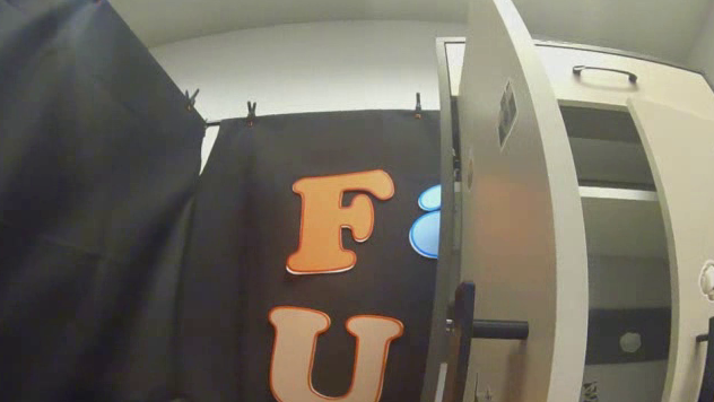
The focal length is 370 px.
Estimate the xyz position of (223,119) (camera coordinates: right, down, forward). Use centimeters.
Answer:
(-45.3, -33.3, 116.3)

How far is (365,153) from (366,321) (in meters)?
0.512

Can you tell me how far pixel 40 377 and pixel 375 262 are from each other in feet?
2.450

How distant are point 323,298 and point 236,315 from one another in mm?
232

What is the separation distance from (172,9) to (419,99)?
2671mm

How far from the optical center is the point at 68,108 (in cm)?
46.2

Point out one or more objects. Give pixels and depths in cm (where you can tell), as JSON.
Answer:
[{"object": "white shelf", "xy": [621, 193], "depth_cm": 38.4}, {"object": "black cloth wall", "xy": [0, 225]}]

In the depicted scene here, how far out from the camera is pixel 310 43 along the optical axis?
2.502m

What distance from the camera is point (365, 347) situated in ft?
2.472

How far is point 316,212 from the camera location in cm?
92.9

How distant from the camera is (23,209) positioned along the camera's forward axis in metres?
0.359

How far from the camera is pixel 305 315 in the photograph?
2.645 ft

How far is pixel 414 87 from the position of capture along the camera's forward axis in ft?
7.136

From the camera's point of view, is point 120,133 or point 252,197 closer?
point 120,133

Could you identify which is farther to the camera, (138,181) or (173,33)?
(173,33)

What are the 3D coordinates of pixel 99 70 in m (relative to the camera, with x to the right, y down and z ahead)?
(-0.494, -0.317, 0.541)

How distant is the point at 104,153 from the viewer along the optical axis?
1.865 ft

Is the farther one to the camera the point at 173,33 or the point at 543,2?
the point at 173,33
